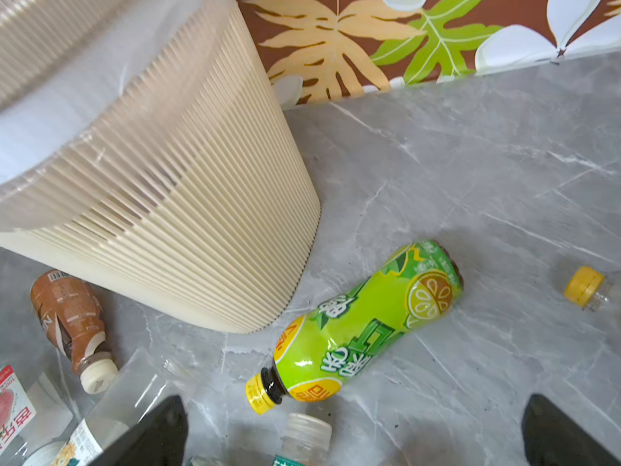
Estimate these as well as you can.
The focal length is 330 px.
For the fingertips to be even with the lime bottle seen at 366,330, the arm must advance 14.8 centimeters.
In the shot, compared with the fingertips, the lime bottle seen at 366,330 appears higher.
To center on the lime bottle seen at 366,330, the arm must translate right.
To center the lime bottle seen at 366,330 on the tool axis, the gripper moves 1.2 centimeters to the right and 10.9 centimeters down.
